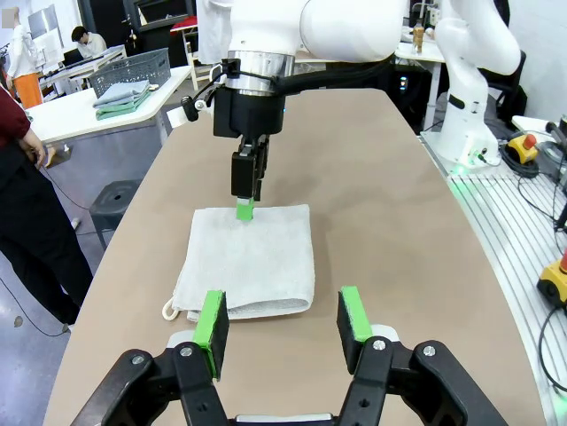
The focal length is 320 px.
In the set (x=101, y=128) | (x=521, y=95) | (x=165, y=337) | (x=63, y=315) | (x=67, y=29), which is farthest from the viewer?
(x=67, y=29)

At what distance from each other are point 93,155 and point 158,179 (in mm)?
2676

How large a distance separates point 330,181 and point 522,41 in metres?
2.725

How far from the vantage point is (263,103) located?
37.8cm

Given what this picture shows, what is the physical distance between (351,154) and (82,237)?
1.946m

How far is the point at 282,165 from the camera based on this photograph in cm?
61.3

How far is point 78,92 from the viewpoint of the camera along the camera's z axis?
1353mm

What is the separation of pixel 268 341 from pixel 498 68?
742 mm

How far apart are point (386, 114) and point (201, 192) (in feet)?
1.666

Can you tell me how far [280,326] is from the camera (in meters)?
0.364

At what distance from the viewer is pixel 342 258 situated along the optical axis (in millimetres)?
433

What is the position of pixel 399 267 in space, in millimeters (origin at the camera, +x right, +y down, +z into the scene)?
(158, 67, 413)

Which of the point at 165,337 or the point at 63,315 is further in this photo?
the point at 63,315

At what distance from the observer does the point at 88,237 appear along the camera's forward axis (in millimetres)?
1871

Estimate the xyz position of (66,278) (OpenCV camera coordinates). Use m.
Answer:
(-0.763, 0.210, 0.939)

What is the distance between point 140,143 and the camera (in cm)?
275.2

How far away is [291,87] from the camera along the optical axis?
347 millimetres

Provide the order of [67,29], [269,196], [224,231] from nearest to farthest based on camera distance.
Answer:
[224,231], [269,196], [67,29]

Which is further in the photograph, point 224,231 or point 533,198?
point 533,198

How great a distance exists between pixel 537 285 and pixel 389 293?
1.340ft

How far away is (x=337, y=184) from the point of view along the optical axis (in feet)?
1.834

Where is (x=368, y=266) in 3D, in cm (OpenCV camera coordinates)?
(11.5, 6.5, 41.8)

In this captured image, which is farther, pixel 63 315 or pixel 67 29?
pixel 67 29
